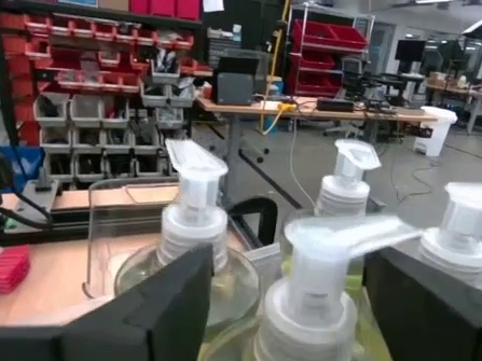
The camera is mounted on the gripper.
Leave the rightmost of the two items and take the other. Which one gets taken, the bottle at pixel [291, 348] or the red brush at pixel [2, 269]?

the red brush

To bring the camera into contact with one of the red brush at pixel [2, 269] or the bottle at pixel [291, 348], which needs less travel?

the bottle

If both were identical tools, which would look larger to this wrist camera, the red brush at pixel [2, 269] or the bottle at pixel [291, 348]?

the bottle

